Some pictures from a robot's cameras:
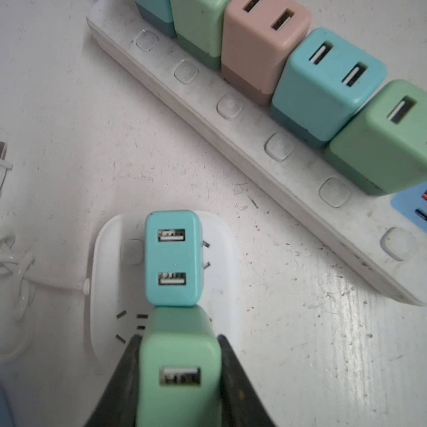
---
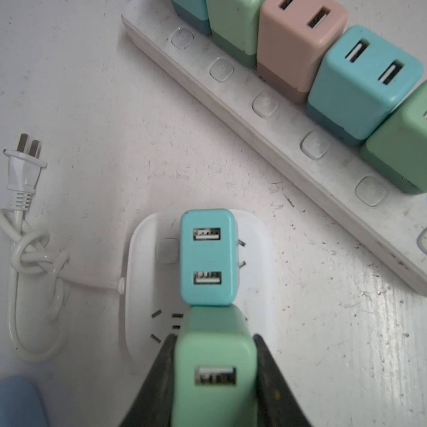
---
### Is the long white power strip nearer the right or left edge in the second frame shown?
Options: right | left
right

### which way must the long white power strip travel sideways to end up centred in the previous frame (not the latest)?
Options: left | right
left

